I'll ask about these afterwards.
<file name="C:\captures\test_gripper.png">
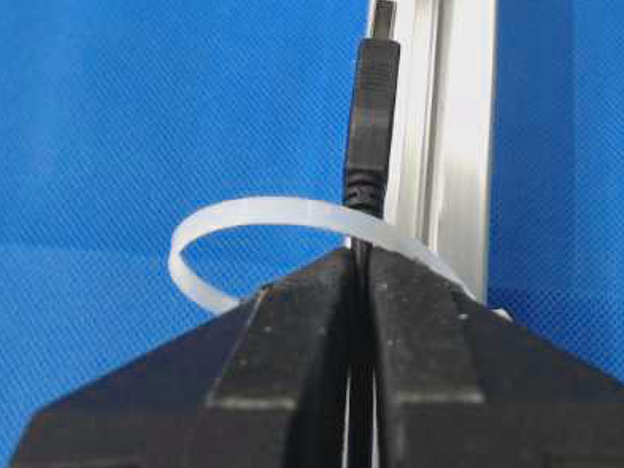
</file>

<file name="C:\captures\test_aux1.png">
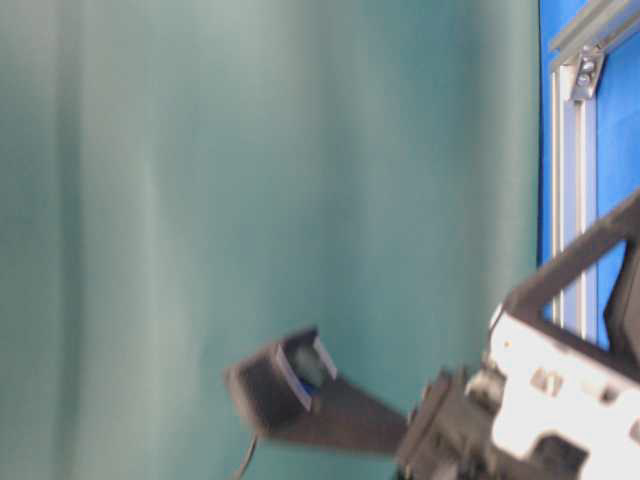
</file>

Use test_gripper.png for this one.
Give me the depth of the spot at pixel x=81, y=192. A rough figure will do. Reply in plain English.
It's roughly 25 cm from the lens.
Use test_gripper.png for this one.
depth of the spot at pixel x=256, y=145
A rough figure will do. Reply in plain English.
Looks like 25 cm.
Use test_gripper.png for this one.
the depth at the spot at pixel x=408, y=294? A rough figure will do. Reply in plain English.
Approximately 12 cm.
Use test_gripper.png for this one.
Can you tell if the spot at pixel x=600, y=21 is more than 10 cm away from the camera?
yes
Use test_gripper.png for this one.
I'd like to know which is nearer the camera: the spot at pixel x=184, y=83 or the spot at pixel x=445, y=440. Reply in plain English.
The spot at pixel x=445, y=440, it seems.
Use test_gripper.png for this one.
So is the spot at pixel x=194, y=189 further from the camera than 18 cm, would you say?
yes
